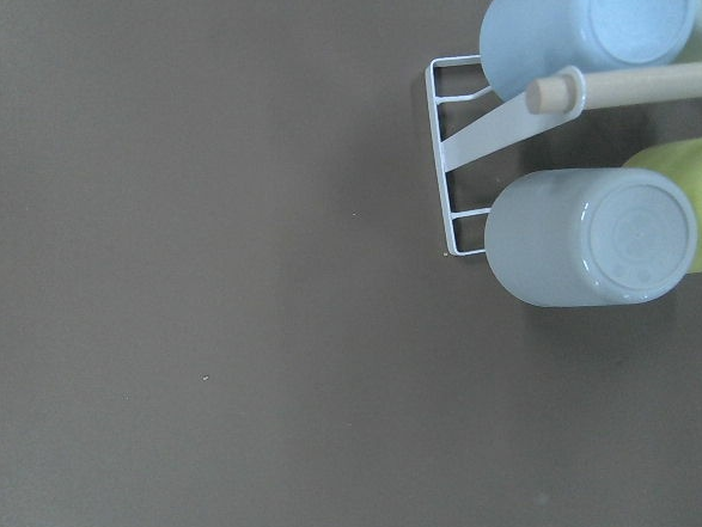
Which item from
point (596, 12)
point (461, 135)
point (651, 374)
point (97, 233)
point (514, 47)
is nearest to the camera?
point (596, 12)

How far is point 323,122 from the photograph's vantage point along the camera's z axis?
1.219ft

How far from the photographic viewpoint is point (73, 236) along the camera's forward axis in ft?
1.156

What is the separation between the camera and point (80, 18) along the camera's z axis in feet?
1.147

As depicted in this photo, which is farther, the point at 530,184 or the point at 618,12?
the point at 530,184

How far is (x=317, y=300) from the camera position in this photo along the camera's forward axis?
14.72 inches

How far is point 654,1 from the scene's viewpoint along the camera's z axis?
0.230 metres

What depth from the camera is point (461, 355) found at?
1.272 feet

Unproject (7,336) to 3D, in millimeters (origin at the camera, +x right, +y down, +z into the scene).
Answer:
(-217, 46, 348)

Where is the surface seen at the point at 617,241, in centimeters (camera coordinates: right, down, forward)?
(11.1, -0.9, 23.3)

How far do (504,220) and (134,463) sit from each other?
0.277 metres

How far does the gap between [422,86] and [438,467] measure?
0.263 metres

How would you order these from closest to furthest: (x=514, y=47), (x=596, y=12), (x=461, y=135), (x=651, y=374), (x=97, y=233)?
1. (x=596, y=12)
2. (x=514, y=47)
3. (x=461, y=135)
4. (x=97, y=233)
5. (x=651, y=374)

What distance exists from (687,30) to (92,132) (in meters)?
0.329

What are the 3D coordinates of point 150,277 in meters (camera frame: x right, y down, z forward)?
(-0.130, 0.009, 0.359)

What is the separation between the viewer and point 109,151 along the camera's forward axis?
1.161ft

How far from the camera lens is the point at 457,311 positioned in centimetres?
38.7

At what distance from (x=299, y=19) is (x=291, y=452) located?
11.38 inches

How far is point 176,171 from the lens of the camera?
36.0 centimetres

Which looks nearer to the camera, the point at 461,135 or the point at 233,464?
the point at 461,135

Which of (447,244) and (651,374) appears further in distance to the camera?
(651,374)

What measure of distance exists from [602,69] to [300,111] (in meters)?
0.195

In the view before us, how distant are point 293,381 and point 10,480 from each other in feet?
0.622
